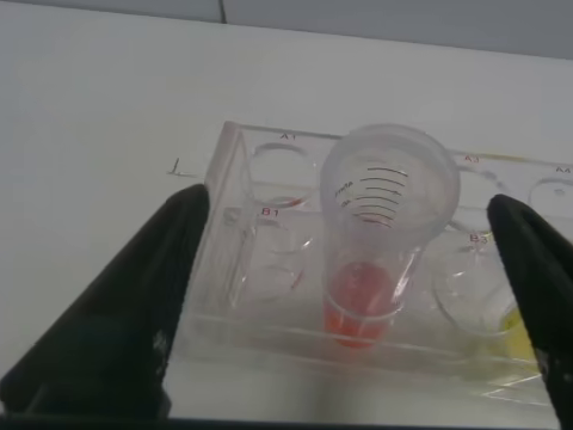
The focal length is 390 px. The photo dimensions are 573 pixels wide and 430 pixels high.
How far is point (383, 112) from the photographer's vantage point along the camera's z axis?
0.26 meters

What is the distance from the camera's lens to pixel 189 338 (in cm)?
18.4

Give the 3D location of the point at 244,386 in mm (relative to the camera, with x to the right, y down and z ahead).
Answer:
(-18, 76, 172)

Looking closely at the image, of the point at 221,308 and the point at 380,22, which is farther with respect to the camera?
the point at 380,22

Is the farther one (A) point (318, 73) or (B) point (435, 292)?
(A) point (318, 73)

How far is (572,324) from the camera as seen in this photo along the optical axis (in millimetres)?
74

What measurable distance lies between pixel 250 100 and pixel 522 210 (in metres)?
0.20

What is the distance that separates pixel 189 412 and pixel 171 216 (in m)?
0.11

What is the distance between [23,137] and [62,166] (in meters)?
0.04

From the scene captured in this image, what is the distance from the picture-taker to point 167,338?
0.09m

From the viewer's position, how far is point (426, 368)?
0.17 m

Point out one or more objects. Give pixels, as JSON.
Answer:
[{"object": "clear tube rack", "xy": [250, 244]}]

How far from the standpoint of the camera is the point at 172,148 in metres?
0.25

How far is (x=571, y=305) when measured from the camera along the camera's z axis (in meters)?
0.07

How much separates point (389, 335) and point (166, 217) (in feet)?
0.40

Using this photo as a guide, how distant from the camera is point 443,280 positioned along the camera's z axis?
0.616 feet

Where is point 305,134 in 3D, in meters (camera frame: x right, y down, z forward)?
(0.012, -0.050, 0.244)

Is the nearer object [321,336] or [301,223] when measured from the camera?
[321,336]
